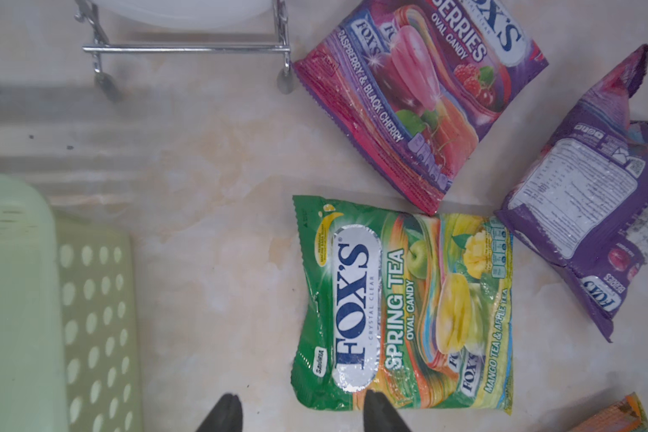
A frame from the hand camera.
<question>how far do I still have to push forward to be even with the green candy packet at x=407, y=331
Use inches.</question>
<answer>3.4 inches</answer>
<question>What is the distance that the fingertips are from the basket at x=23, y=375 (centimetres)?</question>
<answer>18.0 centimetres</answer>
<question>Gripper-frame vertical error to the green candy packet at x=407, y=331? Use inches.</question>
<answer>Down: 2.1 inches</answer>
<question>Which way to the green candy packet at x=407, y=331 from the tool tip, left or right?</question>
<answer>Right</answer>
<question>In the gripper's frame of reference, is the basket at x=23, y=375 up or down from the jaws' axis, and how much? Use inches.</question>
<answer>Down: 2.1 inches</answer>
